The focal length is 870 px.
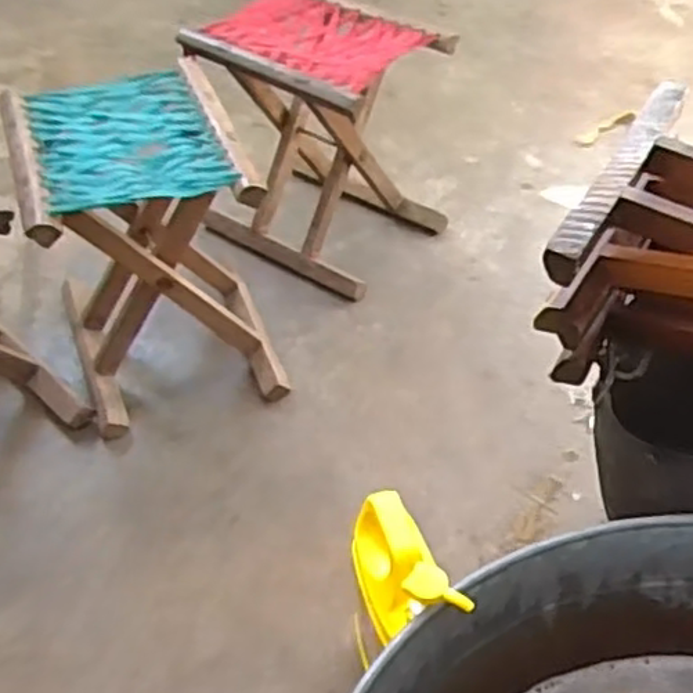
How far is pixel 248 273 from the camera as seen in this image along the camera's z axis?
1.310 m

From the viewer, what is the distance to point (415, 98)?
170.1cm

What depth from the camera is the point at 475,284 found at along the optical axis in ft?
4.393

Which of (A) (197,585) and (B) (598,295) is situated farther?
(A) (197,585)

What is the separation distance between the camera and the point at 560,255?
651mm

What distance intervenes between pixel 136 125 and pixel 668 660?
80.6 centimetres

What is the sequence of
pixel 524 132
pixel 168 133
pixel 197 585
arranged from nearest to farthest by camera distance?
pixel 197 585 < pixel 168 133 < pixel 524 132

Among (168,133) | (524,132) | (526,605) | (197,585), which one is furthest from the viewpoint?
(524,132)

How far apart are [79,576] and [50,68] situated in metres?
1.299

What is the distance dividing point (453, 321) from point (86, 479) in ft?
1.813

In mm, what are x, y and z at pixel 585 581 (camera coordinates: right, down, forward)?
(207, 203, 714)

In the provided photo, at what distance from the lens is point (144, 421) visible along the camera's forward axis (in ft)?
3.630

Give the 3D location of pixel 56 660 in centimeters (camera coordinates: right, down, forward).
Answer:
(-28.7, 31.5, 85.8)

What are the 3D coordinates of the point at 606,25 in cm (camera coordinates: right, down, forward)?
(58.5, -70.0, 199.4)

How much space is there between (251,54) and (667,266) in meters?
0.684

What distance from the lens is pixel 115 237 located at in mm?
1002

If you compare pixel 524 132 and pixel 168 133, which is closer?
pixel 168 133

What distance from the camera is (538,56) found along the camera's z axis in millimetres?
1891

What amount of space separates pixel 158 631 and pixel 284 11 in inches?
34.91

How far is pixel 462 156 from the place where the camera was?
1.594 m

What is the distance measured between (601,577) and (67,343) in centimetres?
81.5

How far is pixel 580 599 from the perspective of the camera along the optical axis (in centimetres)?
71.7
